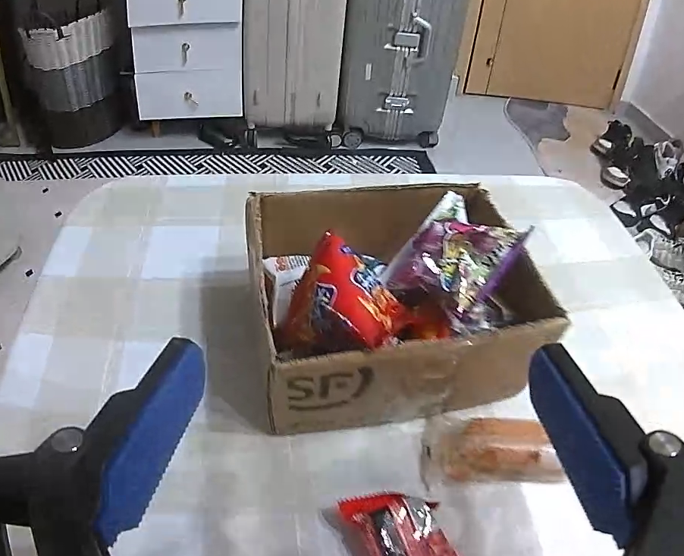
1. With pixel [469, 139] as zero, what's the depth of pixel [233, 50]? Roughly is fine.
Around -0.4 m
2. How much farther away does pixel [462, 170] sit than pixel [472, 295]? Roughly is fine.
Around 1.4 m
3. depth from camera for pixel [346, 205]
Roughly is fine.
Around 0.5 m
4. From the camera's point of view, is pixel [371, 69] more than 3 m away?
No
